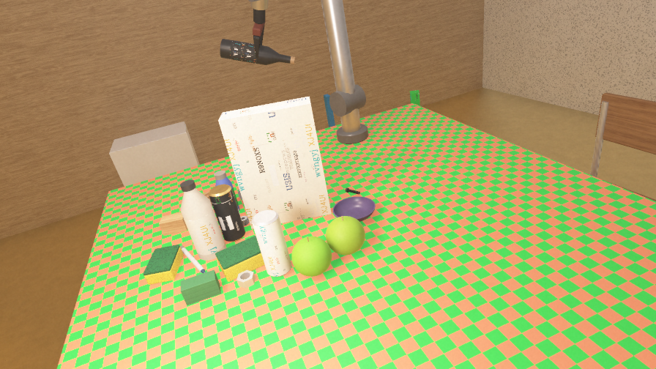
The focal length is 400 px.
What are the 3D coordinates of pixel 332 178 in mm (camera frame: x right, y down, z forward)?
(12, -18, 1158)

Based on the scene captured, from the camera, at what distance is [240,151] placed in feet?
2.92

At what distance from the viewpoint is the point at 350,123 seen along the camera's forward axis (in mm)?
1344

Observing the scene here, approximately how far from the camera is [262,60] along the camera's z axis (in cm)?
162.2

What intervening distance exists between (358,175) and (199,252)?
0.49m

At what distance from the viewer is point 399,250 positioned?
2.702ft

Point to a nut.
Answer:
(246, 279)

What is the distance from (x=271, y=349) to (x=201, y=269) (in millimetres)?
287

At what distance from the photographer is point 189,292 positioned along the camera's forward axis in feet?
2.52

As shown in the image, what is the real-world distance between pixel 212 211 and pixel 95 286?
12.29 inches

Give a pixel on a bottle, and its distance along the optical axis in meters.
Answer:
(250, 54), 1.609 meters

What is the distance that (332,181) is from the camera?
1138 mm

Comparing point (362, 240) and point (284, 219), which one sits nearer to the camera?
point (362, 240)

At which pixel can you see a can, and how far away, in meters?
[271,242], 0.767 meters

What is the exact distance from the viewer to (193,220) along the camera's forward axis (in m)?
0.85

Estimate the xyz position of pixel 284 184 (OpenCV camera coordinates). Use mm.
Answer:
(-103, -1, 938)

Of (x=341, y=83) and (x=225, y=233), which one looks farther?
(x=341, y=83)

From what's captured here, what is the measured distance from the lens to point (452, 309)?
66.6 cm

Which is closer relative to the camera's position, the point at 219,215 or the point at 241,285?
the point at 241,285

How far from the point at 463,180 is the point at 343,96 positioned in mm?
481
